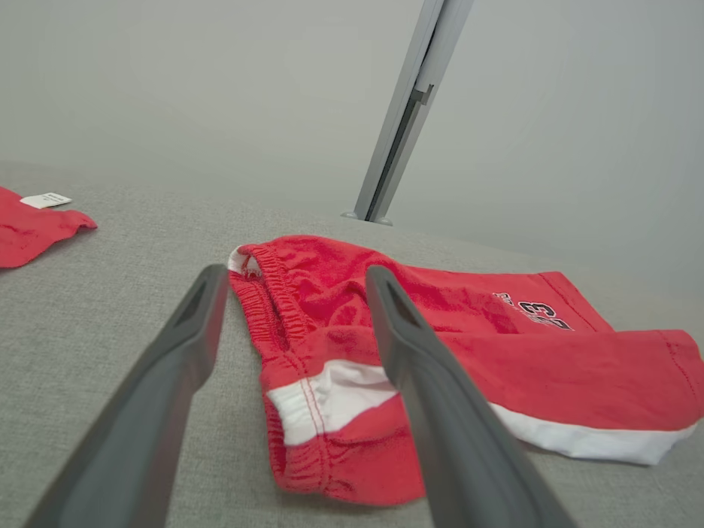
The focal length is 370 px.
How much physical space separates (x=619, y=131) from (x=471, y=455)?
0.872 metres

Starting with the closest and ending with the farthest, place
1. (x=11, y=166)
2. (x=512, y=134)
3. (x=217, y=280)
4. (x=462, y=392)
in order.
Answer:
(x=462, y=392) → (x=217, y=280) → (x=11, y=166) → (x=512, y=134)

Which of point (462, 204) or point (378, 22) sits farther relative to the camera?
point (462, 204)

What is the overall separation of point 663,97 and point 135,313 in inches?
36.11

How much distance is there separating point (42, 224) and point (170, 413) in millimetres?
261

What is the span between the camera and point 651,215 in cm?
84.3

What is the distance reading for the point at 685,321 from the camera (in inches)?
18.01

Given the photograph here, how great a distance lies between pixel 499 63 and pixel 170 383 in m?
0.727

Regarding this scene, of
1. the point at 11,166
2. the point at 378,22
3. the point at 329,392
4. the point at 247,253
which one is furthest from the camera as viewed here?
the point at 378,22

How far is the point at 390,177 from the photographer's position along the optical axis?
2.380 ft

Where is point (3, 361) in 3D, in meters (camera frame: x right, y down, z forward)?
(-0.176, 0.050, 0.164)

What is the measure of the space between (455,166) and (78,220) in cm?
64.2

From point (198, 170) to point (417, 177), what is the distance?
0.418 m

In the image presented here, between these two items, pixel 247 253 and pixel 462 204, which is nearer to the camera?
pixel 247 253

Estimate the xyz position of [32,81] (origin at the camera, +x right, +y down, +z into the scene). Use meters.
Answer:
(-0.517, -0.297, 0.516)

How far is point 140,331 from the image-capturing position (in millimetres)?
203

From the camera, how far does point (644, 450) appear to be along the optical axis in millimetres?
235

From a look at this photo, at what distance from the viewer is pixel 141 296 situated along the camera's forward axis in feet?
0.736

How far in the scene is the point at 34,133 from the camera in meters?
0.559

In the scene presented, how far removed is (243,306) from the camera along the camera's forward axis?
22.9cm

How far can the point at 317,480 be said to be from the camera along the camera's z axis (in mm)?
140

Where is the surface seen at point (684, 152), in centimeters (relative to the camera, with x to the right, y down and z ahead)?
(66.0, -22.2, 76.8)

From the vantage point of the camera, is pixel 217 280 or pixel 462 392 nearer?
pixel 462 392
